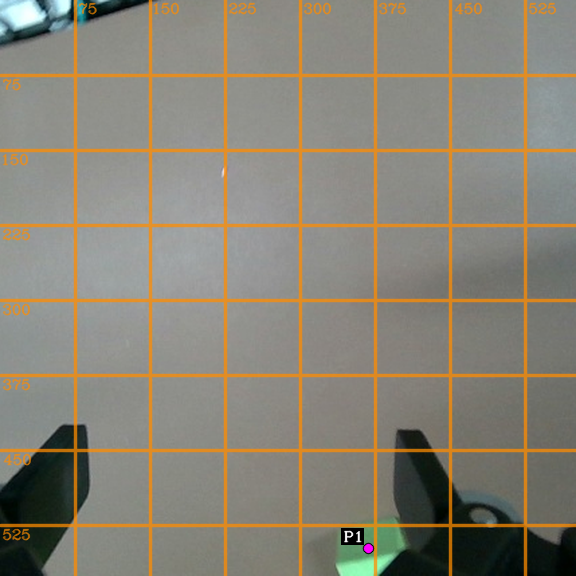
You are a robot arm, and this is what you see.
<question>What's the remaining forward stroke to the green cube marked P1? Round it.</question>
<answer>30 cm</answer>
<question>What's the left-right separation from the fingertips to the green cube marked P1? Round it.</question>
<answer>10 cm right</answer>
